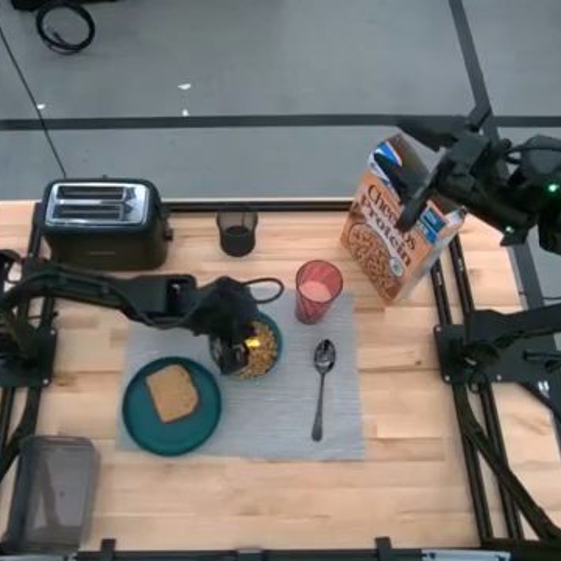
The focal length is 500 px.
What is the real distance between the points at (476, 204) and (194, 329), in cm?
46.8
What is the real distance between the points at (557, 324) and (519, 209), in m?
0.330
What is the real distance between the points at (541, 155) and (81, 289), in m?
0.593
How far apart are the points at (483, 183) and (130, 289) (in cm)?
50.3
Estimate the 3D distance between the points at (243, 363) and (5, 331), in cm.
40.2
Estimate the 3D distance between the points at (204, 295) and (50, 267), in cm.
22.6
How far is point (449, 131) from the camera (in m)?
0.622
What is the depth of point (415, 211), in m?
0.601
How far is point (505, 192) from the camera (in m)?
0.593
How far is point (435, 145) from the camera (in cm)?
65.9
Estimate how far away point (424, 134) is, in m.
0.647
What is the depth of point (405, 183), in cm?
61.6
